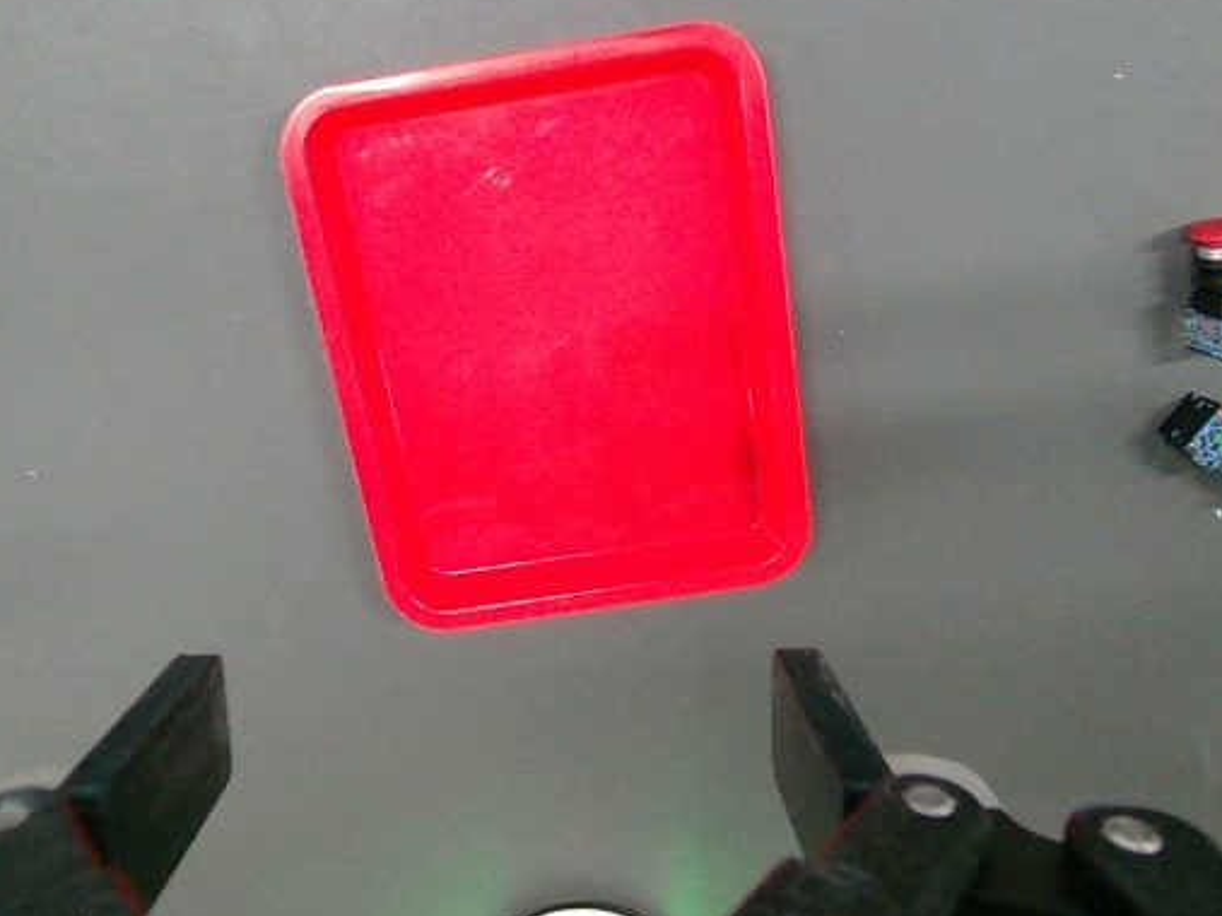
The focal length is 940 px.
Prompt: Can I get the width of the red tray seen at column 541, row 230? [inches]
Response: 10.5 in.

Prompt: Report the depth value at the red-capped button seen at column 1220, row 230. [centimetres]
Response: 53.0 cm.

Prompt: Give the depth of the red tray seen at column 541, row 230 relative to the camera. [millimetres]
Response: 547 mm.

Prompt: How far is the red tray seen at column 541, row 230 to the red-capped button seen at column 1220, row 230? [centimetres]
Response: 39.0 cm.

